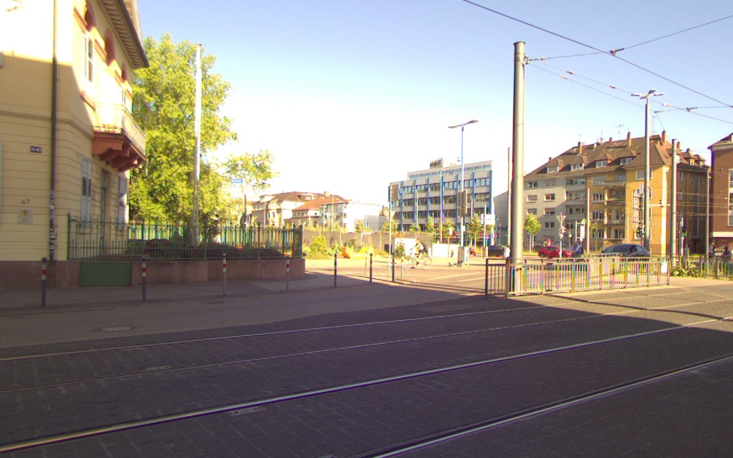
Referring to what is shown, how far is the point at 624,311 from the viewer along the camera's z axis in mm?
10224

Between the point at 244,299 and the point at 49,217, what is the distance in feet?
19.9

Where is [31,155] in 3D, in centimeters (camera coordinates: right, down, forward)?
(-866, -183, 1354)

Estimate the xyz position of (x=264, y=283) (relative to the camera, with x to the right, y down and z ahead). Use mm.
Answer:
(-2976, 1557, 15311)

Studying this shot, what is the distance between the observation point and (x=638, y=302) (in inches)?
477

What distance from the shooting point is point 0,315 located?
30.7ft

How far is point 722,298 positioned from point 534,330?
25.9ft

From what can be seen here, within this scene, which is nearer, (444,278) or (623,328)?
(623,328)

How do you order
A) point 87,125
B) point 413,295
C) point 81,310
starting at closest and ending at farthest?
1. point 81,310
2. point 413,295
3. point 87,125

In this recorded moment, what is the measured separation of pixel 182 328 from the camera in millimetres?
7779

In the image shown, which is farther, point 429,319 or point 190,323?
point 429,319

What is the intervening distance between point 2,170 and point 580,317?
13876mm

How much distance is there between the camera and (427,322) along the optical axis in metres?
8.55

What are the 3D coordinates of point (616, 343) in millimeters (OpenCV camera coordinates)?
(3394, 1494, 7074)

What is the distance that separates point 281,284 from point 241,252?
3.11 metres

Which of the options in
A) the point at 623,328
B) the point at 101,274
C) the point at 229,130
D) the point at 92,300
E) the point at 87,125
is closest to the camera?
the point at 623,328

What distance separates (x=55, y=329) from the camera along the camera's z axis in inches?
311

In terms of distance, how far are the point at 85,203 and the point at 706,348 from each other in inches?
637

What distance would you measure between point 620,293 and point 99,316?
41.2 ft

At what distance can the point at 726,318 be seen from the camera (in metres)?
9.69

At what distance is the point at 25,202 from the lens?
13.5 m

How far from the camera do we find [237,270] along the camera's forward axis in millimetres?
17017

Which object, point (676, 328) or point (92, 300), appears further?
point (92, 300)
